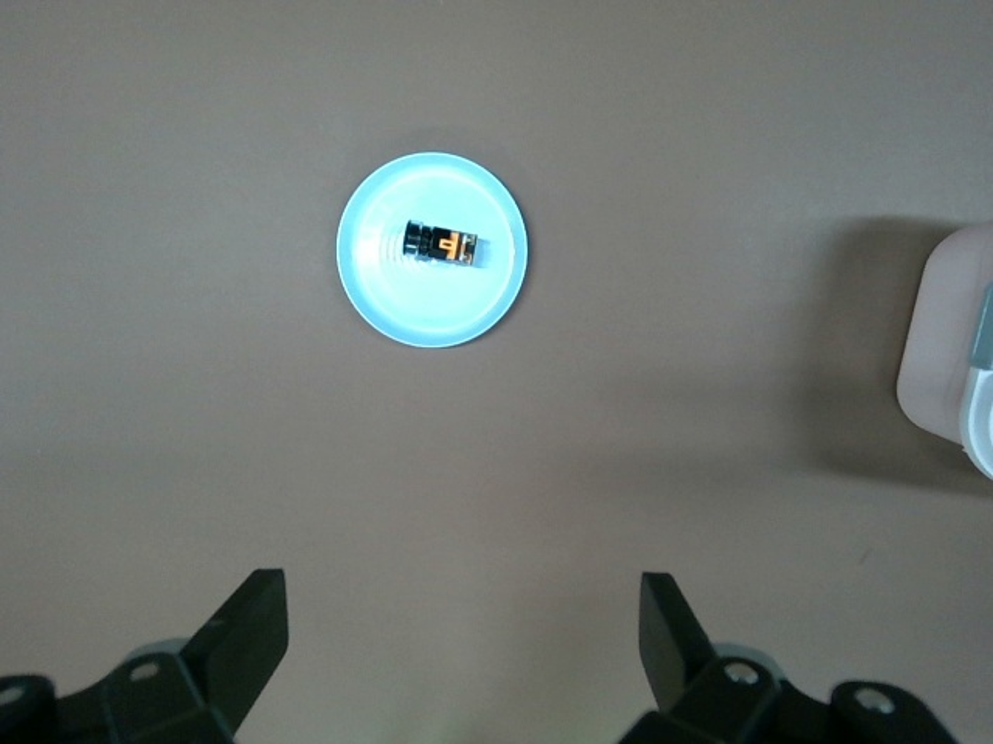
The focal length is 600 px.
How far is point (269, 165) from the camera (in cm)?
59.3
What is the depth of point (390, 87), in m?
0.58
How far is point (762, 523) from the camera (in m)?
0.61
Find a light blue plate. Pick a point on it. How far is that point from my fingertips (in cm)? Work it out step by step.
Where the fingertips would meet: pixel (463, 605), depth ≈ 16.4 cm
Light blue plate: pixel (390, 303), depth ≈ 59.8 cm
Ahead = object depth - fingertip depth = 59.8 - 16.4 = 43.4 cm
Right of the fingertips ≈ -10.0 cm
Down from the fingertips ≈ -13.7 cm
Total distance = √(ahead² + right² + down²) = √(43.4² + (-10.0)² + (-13.7)²) = 46.6 cm
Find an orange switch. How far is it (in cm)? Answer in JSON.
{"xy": [442, 245], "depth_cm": 55.5}
